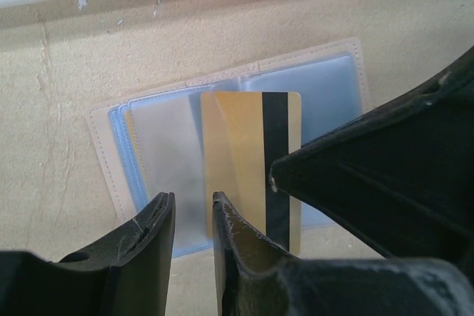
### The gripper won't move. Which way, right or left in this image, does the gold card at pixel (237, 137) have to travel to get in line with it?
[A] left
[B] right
[A]

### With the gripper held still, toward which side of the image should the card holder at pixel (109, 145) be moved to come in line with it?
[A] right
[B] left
[A]

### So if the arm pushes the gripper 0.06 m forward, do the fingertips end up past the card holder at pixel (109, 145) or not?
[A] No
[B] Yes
[B]

